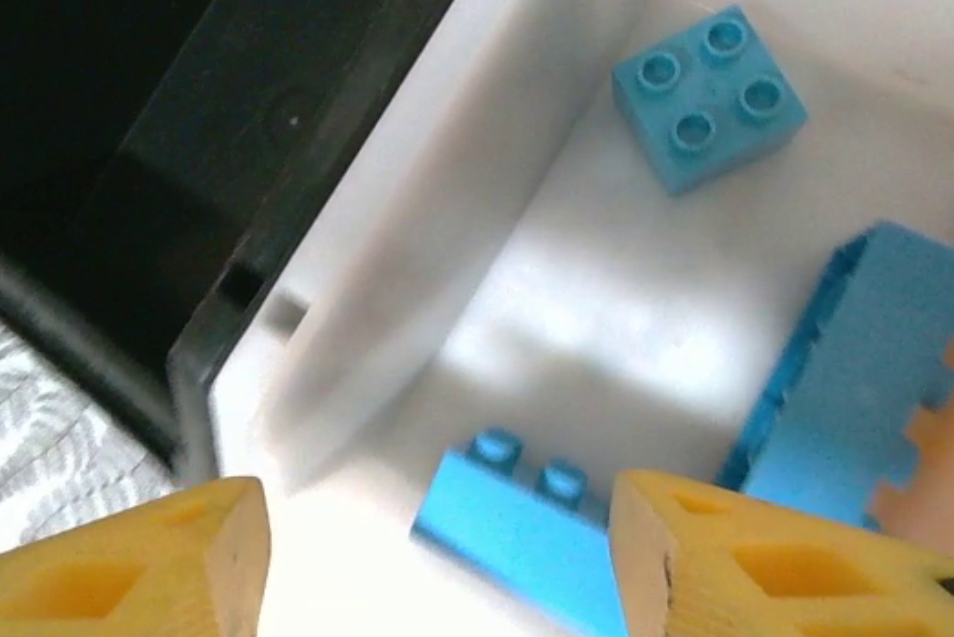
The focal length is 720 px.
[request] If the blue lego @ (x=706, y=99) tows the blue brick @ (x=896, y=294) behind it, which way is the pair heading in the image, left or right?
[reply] Left.
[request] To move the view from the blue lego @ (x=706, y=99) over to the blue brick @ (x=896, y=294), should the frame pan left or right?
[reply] Right.
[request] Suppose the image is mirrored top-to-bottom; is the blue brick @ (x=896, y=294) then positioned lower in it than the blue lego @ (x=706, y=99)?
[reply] No.
